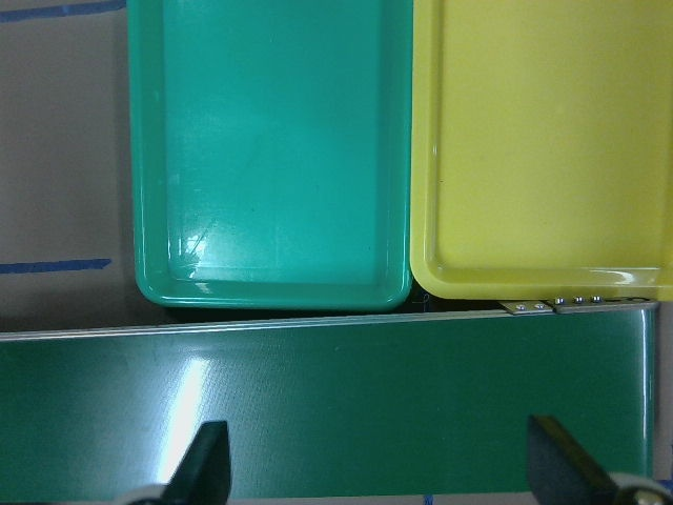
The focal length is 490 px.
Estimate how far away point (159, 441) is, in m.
0.418
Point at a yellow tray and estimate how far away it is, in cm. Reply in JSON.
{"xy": [543, 160], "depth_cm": 44.0}
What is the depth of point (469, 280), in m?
0.433
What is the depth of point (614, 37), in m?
0.425
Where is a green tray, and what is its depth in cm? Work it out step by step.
Location: (271, 104)
Endpoints: (133, 155), (409, 155)
Size in the image = 409 − 133 = 276 px
True size ≈ 24.9 cm
Depth = focal length × true size ÷ size in the image = 490 × 24.9 ÷ 276 = 44.2 cm
